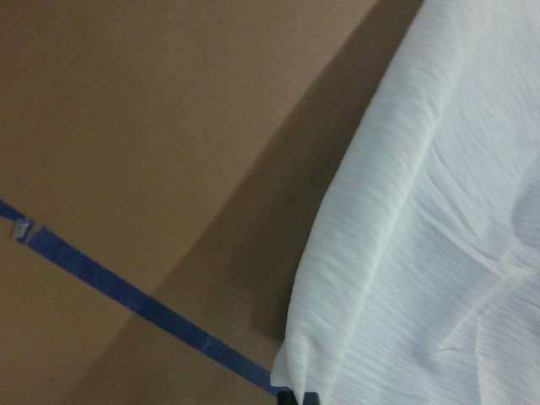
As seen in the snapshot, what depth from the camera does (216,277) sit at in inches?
7.84

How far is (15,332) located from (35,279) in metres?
0.024

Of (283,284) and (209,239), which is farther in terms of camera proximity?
(283,284)

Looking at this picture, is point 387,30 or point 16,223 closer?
point 16,223

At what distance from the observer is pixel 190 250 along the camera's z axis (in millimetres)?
191

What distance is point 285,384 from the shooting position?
6.78 inches

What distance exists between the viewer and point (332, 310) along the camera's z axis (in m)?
0.177

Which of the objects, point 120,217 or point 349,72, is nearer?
point 120,217

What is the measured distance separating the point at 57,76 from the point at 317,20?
120 mm

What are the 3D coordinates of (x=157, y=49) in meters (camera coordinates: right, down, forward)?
(-0.048, -0.066, 0.166)

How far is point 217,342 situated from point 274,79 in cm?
13.8

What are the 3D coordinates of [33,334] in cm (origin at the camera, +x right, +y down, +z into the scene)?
(-10.3, 5.6, 16.9)

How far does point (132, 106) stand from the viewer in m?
0.167

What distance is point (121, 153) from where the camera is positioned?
16.9 cm

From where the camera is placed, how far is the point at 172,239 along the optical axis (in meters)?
0.186

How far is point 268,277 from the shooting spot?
0.695ft

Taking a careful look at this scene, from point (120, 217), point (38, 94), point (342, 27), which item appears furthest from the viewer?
point (342, 27)

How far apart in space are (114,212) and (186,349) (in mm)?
81

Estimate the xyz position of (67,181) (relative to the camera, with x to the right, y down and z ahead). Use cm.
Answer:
(-8.4, -1.0, 16.3)

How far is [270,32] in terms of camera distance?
18.4 cm

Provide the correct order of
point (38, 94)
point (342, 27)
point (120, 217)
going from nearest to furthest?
point (38, 94), point (120, 217), point (342, 27)

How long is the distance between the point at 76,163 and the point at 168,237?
0.051 m

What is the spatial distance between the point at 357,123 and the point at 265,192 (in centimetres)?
6.5
